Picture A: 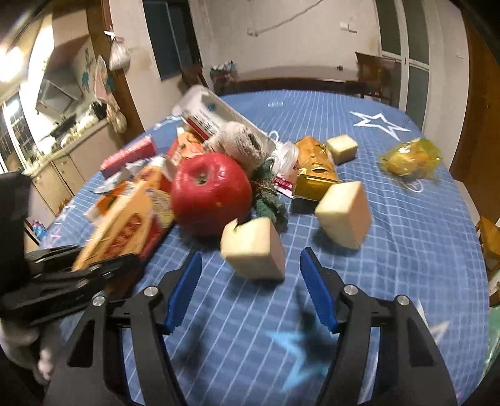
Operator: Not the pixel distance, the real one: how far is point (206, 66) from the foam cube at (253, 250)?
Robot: 244.9 centimetres
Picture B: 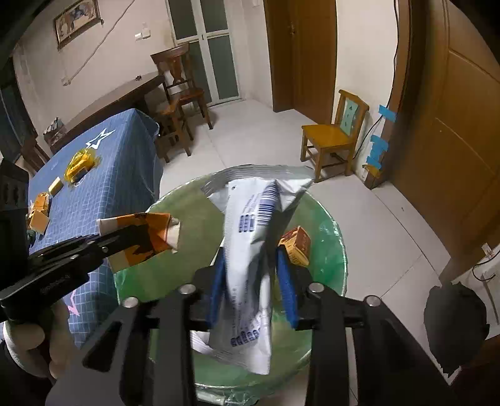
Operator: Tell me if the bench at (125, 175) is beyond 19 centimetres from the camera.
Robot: yes
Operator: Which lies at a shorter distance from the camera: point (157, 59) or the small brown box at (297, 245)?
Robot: the small brown box at (297, 245)
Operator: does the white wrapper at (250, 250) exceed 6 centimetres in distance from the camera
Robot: yes
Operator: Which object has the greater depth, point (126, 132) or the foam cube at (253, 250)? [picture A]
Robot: point (126, 132)
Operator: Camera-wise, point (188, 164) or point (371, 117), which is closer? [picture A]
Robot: point (188, 164)
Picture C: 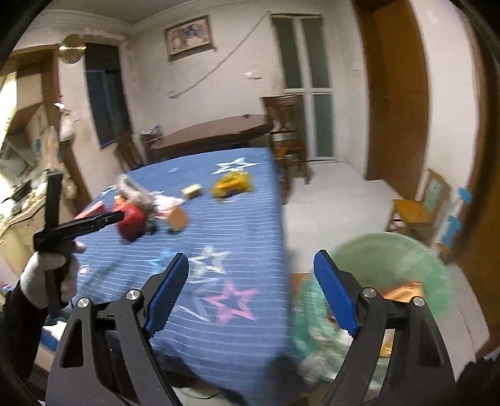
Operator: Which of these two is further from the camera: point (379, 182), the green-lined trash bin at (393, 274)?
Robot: point (379, 182)
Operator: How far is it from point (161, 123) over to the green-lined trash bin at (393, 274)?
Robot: 262.1 centimetres
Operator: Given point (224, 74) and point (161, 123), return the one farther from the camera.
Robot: point (161, 123)
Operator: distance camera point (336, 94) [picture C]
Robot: 185.8 centimetres
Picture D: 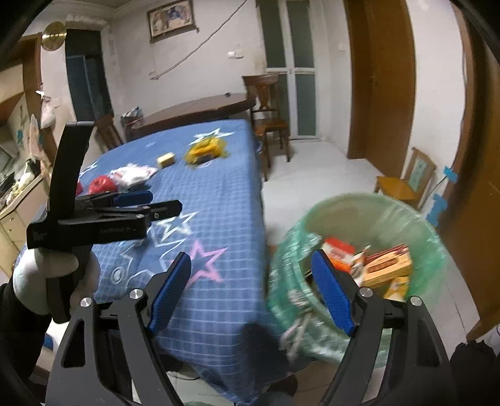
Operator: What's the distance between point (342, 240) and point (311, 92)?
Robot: 230.2 centimetres
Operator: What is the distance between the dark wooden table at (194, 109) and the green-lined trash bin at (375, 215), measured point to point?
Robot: 134.2 centimetres
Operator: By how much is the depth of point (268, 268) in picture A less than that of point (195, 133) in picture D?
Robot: 52.9 centimetres
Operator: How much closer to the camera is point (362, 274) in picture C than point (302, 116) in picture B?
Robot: 143.6 centimetres
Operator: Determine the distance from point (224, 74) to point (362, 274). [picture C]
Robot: 229.3 centimetres
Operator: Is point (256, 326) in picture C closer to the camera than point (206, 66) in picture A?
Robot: yes
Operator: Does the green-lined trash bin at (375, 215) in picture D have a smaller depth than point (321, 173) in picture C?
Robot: yes
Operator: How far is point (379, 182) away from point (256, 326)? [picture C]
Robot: 213.4 centimetres
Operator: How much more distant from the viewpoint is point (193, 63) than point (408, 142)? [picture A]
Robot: 146.7 centimetres
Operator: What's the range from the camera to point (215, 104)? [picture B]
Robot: 213.5 centimetres
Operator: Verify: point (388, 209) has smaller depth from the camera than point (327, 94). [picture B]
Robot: yes
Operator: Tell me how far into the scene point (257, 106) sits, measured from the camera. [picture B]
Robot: 199.5 centimetres
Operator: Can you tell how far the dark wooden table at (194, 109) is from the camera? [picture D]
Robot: 121.6 centimetres
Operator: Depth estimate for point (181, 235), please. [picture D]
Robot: 25.5 centimetres
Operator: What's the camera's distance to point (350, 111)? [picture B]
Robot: 90.5 centimetres
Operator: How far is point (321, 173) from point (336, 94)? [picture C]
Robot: 103.1 centimetres
